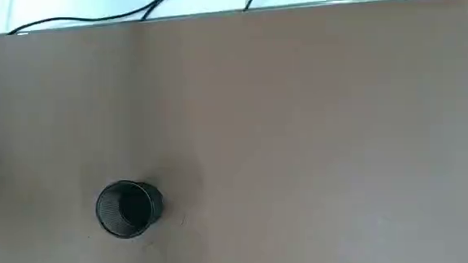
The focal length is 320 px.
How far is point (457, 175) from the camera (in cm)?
57.7
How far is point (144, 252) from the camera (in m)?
0.58
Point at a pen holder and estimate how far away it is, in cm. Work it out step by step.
Pixel: (129, 209)
Endpoints: (95, 209), (163, 209)
Size in the image = 163 - 95 = 68 px
Actual size ~ 11.2 cm
Distance = focal length * actual size / size in the image = 320 * 11.2 / 68 = 52.7 cm
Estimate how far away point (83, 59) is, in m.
0.58
